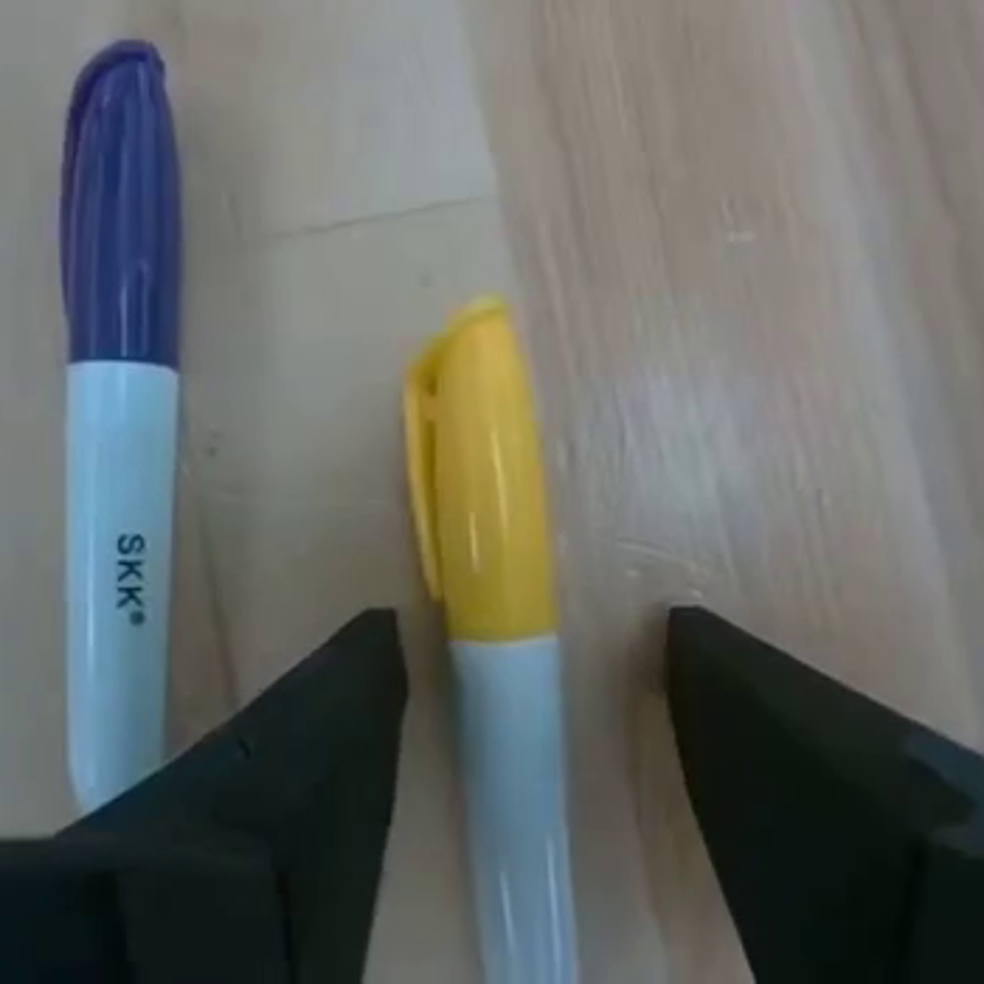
Which half of the photo could you skip when looking for the purple-capped marker at (119, 395), right or left? right
Which side of the yellow-capped marker at (484, 580), right or left, should a spoon go if it must sit between the yellow-capped marker at (484, 580) and the purple-capped marker at (119, 395) in the picture? left
